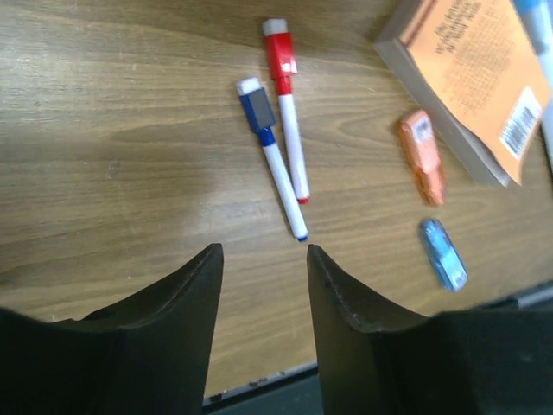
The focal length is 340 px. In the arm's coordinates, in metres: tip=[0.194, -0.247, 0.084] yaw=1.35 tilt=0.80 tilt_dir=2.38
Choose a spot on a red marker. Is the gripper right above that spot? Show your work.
Red marker: pixel (287, 112)
Where the gripper would land: (214, 220)
Offset right in the picture ≈ 0.046 m
Offset up in the picture ≈ 0.065 m
Picture right, in the arm's axes = (cos(yaw), sin(yaw)) = (cos(1.35), sin(1.35)) = (0.219, 0.976)
Picture up, in the arm's axes = (-sin(yaw), cos(yaw)) = (-0.976, 0.219)
Move = offset right · picture right + offset up · picture up = 0.046 · (0.219, 0.976) + 0.065 · (-0.976, 0.219) = (-0.053, 0.059) m
Goal = tip + move = (0.194, -0.247) + (-0.053, 0.059) = (0.141, -0.188) m
Length of the move = √((-0.053)² + 0.059²) = 0.079 m
Lined up (within 0.02 m)? 0.079 ≥ 0.02, so no
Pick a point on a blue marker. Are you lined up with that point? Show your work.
Blue marker: pixel (272, 160)
Where the gripper would land: (214, 220)
Offset right in the picture ≈ 0.036 m
Offset up in the picture ≈ 0.036 m
Picture right, in the arm's axes = (cos(yaw), sin(yaw)) = (cos(1.35), sin(1.35)) = (0.219, 0.976)
Picture up, in the arm's axes = (-sin(yaw), cos(yaw)) = (-0.976, 0.219)
Move = offset right · picture right + offset up · picture up = 0.036 · (0.219, 0.976) + 0.036 · (-0.976, 0.219) = (-0.027, 0.043) m
Goal = tip + move = (0.194, -0.247) + (-0.027, 0.043) = (0.167, -0.204) m
Length of the move = √((-0.027)² + 0.043²) = 0.051 m
Lined up (within 0.02 m)? 0.051 ≥ 0.02, so no
